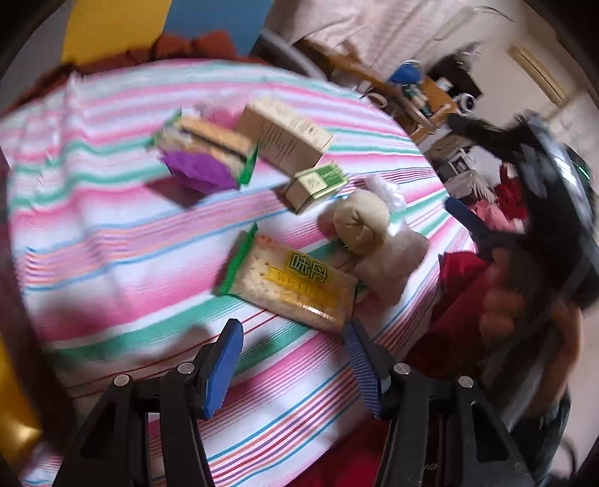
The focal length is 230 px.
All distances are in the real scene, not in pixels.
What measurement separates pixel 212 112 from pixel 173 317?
0.702 ft

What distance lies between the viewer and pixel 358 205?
0.211 metres

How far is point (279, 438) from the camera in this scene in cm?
13.0

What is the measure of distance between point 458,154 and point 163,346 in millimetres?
2916

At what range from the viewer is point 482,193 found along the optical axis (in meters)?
1.367

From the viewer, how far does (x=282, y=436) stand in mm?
131

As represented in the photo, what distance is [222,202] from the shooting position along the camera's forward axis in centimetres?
19.0

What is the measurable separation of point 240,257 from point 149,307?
7.5 centimetres

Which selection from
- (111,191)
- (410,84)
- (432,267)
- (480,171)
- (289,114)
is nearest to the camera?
(111,191)

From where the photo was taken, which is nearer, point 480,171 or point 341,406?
point 341,406

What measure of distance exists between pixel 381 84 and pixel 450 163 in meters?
1.771

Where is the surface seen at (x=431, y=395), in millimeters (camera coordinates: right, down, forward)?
(48, 47, 61)

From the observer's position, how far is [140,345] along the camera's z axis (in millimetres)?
116

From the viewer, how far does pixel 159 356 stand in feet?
0.392

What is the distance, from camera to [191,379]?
6.9 cm

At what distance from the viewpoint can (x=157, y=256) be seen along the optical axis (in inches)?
5.75

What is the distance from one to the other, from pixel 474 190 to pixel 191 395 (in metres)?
2.128

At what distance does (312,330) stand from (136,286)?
13.6 cm

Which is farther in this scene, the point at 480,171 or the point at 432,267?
the point at 480,171

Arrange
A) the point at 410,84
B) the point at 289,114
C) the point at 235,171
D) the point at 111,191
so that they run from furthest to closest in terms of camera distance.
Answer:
the point at 410,84, the point at 289,114, the point at 235,171, the point at 111,191

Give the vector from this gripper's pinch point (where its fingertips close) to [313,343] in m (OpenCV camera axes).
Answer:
(0.015, 0.030, 0.044)

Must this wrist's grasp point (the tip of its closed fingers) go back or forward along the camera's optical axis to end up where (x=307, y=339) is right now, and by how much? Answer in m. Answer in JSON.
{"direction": "forward", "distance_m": 0.043}

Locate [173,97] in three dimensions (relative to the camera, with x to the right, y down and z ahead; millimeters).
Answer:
(-156, -212, 212)

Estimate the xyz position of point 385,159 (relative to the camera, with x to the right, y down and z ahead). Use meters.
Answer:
(0.175, -0.196, 0.385)

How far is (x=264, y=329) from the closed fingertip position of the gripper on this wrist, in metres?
0.040

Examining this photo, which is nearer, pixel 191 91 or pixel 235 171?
pixel 235 171

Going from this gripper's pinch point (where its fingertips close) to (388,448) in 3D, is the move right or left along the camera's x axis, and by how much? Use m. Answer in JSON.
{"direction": "right", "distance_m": 0.025}
